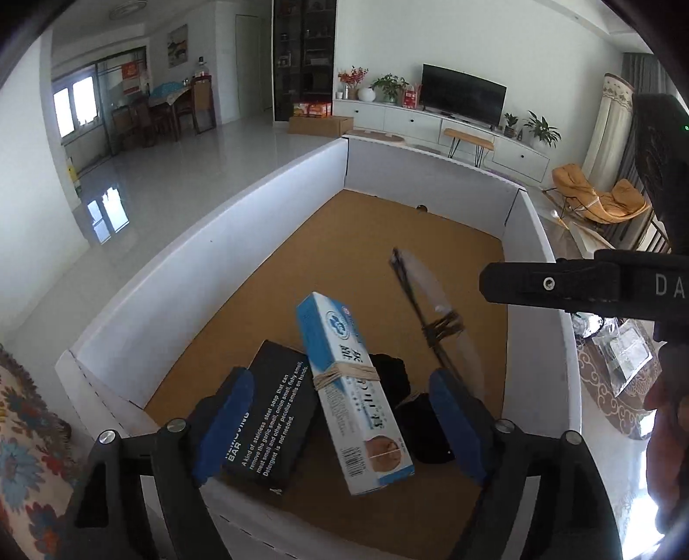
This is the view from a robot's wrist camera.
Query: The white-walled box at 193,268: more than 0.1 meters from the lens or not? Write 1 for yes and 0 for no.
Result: 1
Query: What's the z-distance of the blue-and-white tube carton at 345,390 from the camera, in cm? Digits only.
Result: 13
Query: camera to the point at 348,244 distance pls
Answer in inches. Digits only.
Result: 14
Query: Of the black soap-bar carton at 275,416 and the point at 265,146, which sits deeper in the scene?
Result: point at 265,146
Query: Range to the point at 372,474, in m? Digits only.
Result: 0.10
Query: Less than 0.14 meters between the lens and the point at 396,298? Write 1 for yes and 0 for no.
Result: 0
